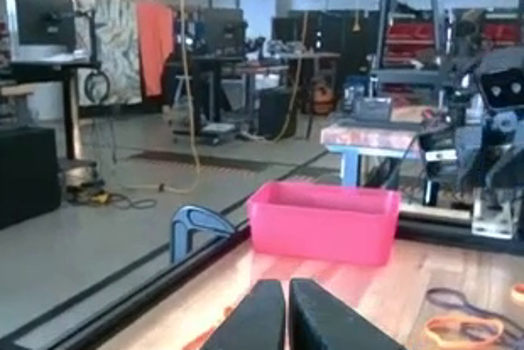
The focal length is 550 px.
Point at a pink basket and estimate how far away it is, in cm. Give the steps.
Position in the image: (316, 222)
Edge pixels: (249, 216), (394, 229)
Size in pixels = √((394 - 249)² + (229 - 216)²) = 146 px
Actual size ≈ 17.4 cm
Distance = focal length · actual size / size in pixels = 550 · 17.4 / 146 = 65.5 cm
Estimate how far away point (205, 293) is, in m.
0.581
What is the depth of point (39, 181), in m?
3.700
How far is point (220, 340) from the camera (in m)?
0.077
